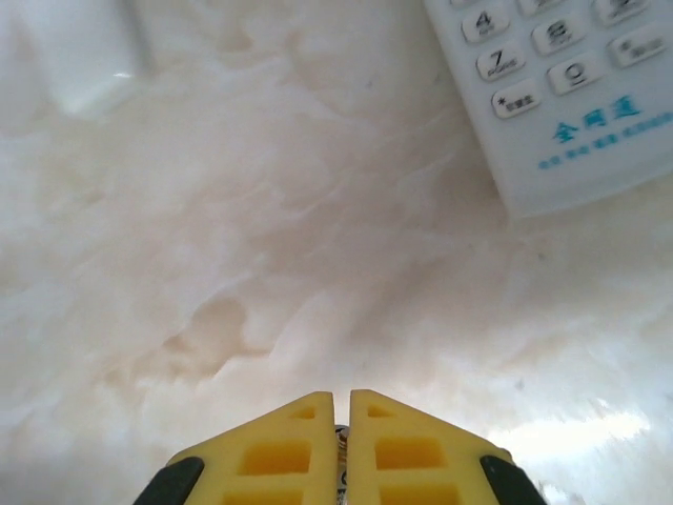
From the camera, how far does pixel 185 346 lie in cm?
16.3

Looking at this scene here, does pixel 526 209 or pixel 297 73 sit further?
pixel 297 73

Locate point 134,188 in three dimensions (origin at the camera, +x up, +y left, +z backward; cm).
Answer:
(2.7, 8.0, -16.3)

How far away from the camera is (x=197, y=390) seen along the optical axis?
0.163 meters

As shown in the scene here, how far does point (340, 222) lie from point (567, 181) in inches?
2.71

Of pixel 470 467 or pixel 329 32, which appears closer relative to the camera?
pixel 470 467

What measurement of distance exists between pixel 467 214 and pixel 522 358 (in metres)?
0.048

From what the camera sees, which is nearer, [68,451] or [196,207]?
[196,207]

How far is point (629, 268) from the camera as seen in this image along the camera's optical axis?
119mm

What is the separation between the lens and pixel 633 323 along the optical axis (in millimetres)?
119

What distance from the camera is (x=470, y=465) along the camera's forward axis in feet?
0.200

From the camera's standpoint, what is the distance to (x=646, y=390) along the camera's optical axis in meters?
0.120

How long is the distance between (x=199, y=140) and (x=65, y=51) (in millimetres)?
73

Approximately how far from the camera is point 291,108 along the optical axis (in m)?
0.143

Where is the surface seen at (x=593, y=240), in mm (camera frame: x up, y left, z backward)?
(5, -75, -121)

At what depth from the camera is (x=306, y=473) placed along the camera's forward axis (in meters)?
0.060

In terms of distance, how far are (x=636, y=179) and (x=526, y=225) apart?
32 mm
